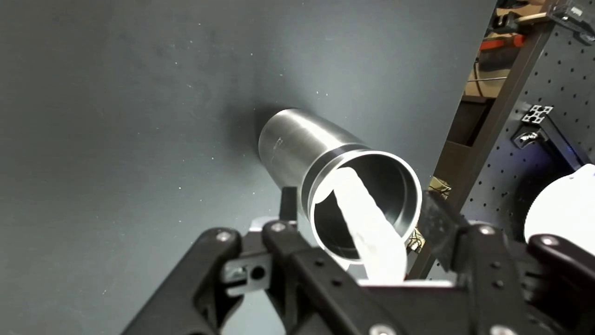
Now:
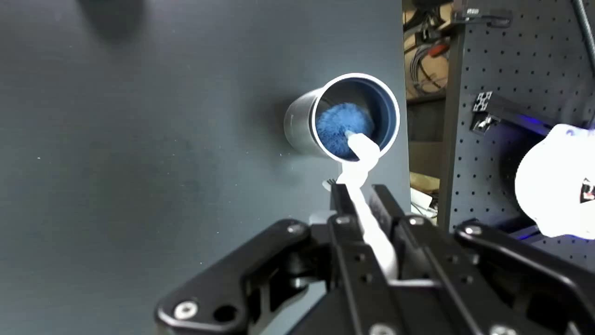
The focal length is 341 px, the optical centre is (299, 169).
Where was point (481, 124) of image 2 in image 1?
[524, 138]
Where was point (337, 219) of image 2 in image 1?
on the gripper
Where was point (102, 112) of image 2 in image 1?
out of view
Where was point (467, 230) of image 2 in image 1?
on the gripper
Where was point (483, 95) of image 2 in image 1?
[540, 108]
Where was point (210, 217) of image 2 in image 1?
[206, 136]
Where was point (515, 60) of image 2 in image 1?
[578, 83]
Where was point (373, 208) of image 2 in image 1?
moved
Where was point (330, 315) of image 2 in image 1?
on the gripper
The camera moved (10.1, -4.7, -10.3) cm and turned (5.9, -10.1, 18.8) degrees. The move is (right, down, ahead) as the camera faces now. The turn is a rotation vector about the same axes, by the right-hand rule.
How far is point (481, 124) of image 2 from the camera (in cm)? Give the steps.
In image 1: (524, 138)
Lens distortion: small
With the camera's turn undone = (524, 138) rotated by (-5.9, 10.1, -18.8) degrees = (596, 80)
Shift in x = 596 - 481 = 115 px
Pixels from centre = 596 - 299 = 297 px
Depth = (focal length * move right - pixels from centre * move ahead) / shift = (341 * 10.1 - 297 * (-10.3)) / 115 = (3444.1 - (-3059.1)) / 115 = 6503.2 / 115 = 56.5 cm
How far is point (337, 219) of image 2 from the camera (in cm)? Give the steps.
In image 1: it moves with the camera, so can't triangulate
Depth by eye ~ 12.8 cm
